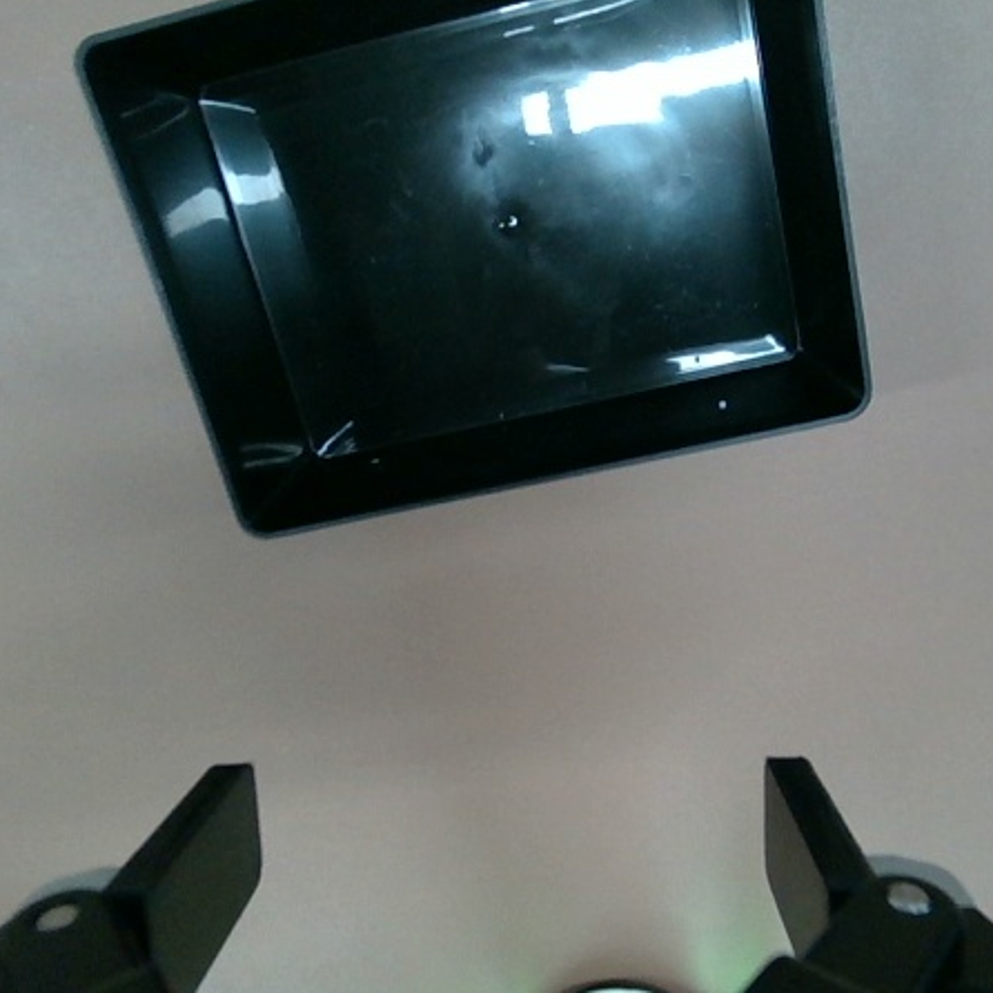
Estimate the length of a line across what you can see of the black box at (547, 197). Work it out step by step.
True size ≈ 32.3 cm
Edges: (155, 281), (836, 137)
Size in the image = √((836 − 155)² + (281 − 137)²) = 696 px
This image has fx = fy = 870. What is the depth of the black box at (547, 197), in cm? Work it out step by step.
Depth = focal length × true size ÷ size in the image = 870 × 32.3 ÷ 696 = 40.4 cm
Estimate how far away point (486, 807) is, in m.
0.617
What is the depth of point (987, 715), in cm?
57.9
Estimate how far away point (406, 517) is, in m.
0.550
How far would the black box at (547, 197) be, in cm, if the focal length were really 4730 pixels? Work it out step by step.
Depth = focal length × true size ÷ size in the image = 4730 × 32.3 ÷ 696 = 219.5 cm
